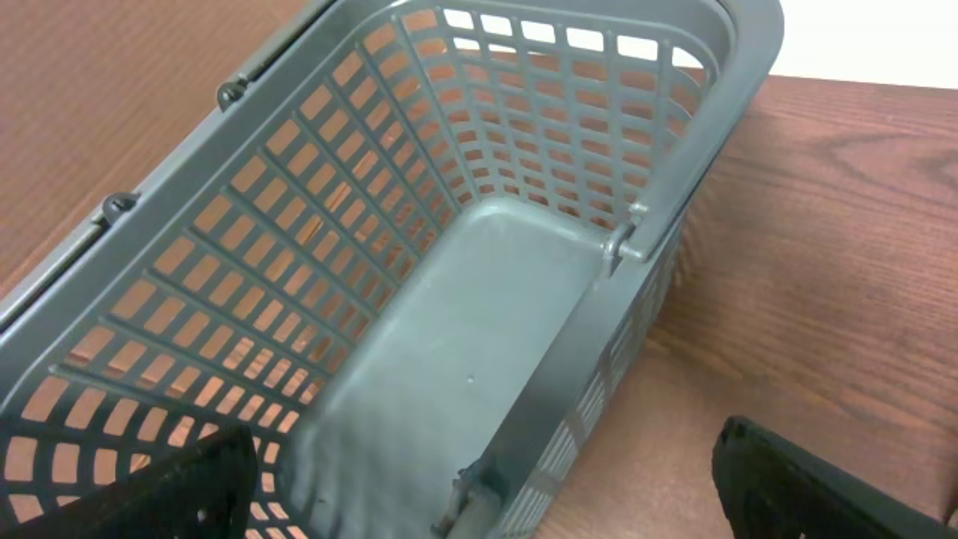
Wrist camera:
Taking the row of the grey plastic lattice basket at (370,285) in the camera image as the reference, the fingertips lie below it.
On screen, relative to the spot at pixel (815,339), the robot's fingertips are lower.
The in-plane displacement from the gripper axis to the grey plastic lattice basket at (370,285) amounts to 10.6cm to the left and 14.1cm down.
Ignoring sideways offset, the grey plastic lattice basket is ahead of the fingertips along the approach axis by 33.3cm.
